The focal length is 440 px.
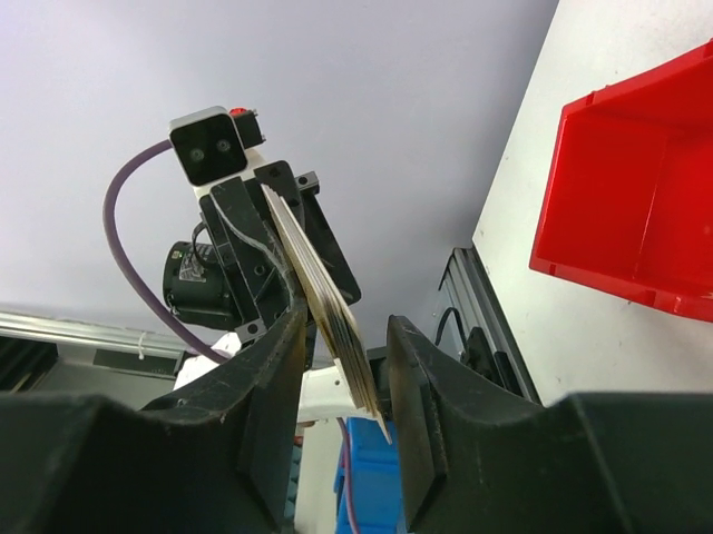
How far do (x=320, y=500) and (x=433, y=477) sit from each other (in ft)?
8.856

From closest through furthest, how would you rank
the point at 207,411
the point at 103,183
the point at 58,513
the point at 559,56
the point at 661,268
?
1. the point at 58,513
2. the point at 207,411
3. the point at 661,268
4. the point at 559,56
5. the point at 103,183

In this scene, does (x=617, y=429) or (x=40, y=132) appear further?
(x=40, y=132)

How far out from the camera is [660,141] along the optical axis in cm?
28.7

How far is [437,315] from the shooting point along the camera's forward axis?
797mm

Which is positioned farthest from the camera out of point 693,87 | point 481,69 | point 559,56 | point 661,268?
point 481,69

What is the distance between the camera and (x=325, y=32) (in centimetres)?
57.9

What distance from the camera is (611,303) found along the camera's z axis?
1.119 ft

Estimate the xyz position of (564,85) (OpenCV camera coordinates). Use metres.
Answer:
(0.226, -0.194, 0.466)

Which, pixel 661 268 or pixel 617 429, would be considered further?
pixel 661 268

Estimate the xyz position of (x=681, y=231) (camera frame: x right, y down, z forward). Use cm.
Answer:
(21.2, -2.2, 28.1)

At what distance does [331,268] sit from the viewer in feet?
0.868

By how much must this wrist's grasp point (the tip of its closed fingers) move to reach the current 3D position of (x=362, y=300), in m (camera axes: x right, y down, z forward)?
(0.019, 0.047, 0.671)

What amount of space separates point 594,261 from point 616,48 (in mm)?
214

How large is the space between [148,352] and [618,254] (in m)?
0.787

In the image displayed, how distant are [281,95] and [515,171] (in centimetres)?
33.9

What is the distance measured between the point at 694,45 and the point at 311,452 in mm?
2795

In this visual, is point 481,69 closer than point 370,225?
Yes

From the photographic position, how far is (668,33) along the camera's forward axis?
32.4 cm

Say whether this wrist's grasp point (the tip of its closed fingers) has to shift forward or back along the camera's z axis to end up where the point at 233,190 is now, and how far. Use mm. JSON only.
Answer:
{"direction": "forward", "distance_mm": 117}

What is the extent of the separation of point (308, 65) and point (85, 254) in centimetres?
49.0

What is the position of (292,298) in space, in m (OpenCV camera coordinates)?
(-0.027, 0.015, 0.192)

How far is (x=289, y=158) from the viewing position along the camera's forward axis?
672 millimetres

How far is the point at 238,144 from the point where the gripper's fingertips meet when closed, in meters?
0.190

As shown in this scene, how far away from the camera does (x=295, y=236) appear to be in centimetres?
16.0

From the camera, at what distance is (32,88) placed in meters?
0.597

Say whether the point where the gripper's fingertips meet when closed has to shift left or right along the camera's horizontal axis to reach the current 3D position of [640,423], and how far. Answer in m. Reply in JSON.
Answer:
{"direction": "right", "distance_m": 0.024}
